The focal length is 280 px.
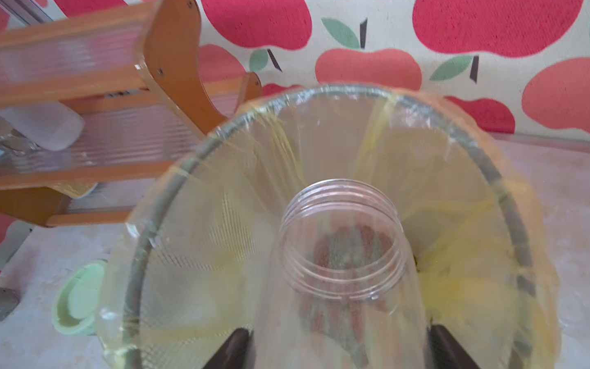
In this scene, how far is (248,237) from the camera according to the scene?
27.4 centimetres

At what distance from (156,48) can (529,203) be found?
0.284 metres

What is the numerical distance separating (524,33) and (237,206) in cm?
41.2

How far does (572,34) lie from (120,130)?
2.086 feet

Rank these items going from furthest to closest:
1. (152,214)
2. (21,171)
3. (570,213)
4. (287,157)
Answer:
(21,171) → (570,213) → (287,157) → (152,214)

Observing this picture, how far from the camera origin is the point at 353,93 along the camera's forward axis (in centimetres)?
20.6

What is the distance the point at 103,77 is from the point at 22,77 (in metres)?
0.094

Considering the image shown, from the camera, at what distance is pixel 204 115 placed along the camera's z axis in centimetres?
29.3

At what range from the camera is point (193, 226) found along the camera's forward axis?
22.1cm

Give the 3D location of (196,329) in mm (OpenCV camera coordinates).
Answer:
(-66, 93, 200)

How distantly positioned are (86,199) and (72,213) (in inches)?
1.44

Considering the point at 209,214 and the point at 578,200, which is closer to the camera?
the point at 209,214

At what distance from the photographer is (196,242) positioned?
0.738 ft

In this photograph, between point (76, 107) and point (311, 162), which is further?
point (76, 107)

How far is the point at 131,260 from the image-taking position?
0.622ft

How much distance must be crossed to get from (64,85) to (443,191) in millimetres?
327

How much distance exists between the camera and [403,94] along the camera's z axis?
186mm

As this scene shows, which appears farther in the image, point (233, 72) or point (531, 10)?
point (233, 72)

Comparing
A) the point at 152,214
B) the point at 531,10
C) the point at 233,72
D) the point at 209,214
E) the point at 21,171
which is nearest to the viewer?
the point at 152,214

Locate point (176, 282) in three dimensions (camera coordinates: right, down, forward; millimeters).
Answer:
(-81, 63, 205)

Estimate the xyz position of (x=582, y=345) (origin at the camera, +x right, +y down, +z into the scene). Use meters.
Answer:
(0.341, 0.180, 0.278)

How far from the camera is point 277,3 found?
16.80 inches

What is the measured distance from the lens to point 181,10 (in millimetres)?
272
